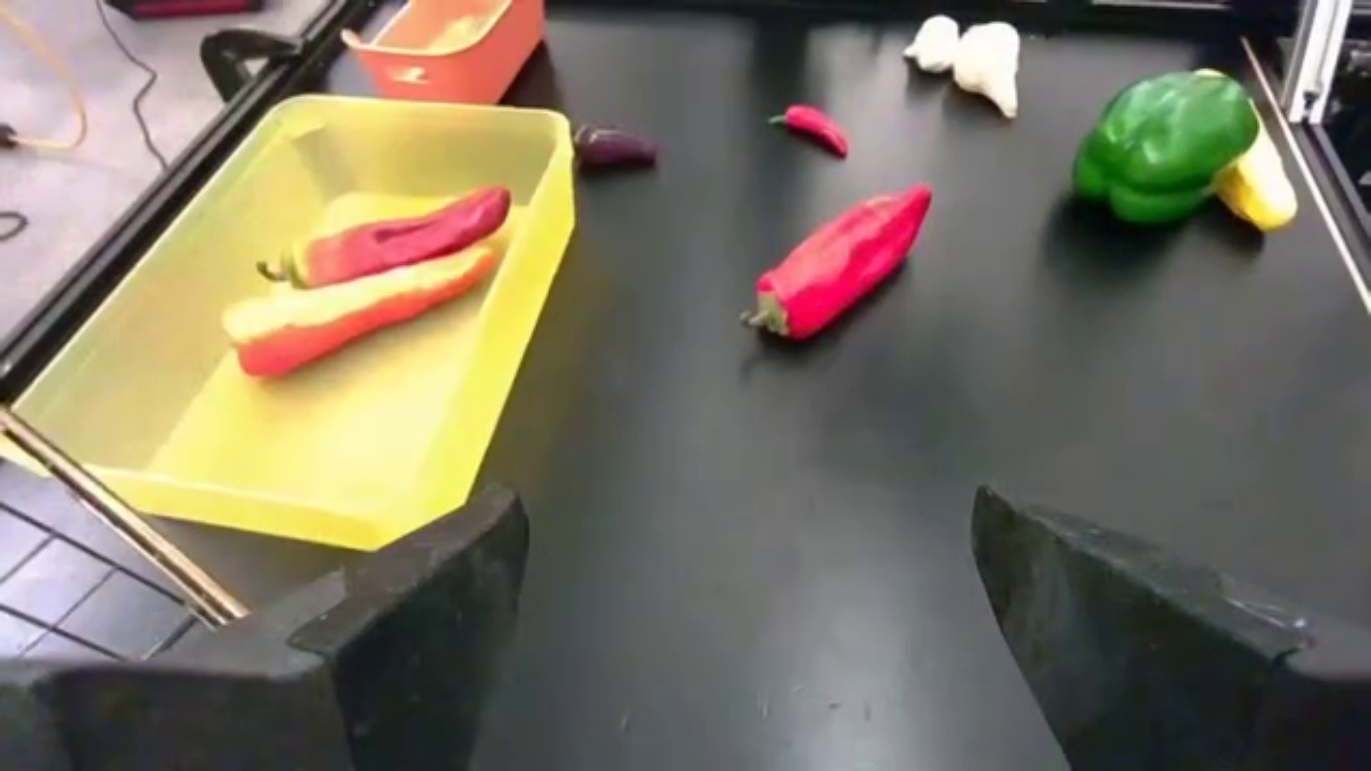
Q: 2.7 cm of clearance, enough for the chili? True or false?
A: False
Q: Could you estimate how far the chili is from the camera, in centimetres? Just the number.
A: 36.8
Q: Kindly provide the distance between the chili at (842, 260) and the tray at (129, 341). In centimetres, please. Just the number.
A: 35.6
